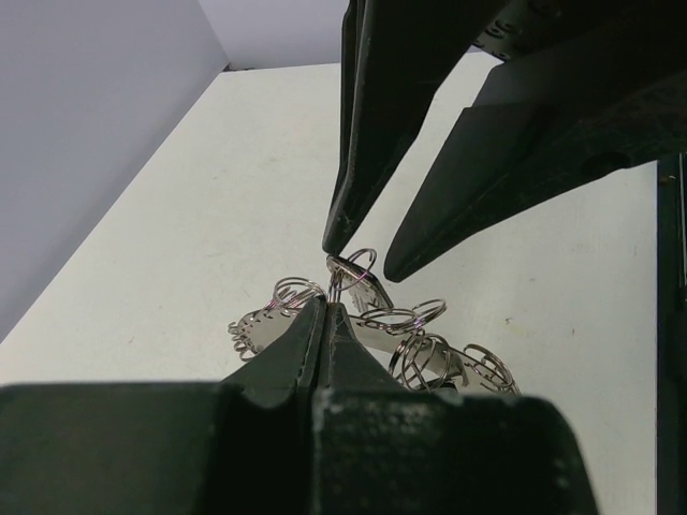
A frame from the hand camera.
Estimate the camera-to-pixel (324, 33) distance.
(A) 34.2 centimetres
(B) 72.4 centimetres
B
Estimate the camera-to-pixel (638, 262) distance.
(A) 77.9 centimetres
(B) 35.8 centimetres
B
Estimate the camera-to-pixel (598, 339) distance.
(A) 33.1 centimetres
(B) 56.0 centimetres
A
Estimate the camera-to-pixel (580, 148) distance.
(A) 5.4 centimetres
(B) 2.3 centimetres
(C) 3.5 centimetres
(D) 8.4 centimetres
D
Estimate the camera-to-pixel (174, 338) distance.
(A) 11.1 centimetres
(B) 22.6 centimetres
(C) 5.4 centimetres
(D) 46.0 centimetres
D
